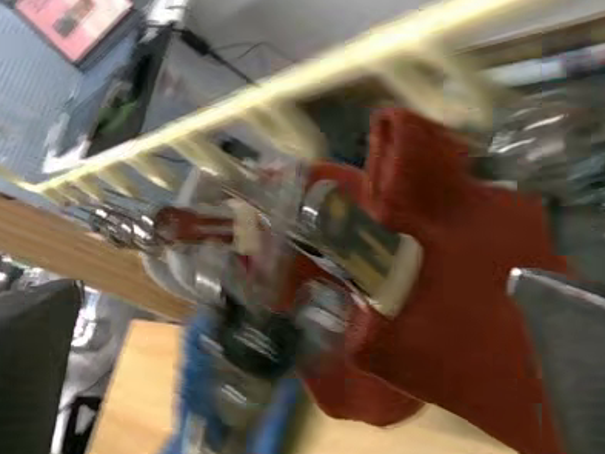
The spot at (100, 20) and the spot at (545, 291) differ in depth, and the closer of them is the spot at (545, 291).
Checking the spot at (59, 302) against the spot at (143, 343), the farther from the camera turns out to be the spot at (143, 343).
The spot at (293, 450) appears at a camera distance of 42.7 cm.
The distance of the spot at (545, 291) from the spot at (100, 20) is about 139.3 cm.
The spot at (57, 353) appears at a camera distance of 9.0 cm.
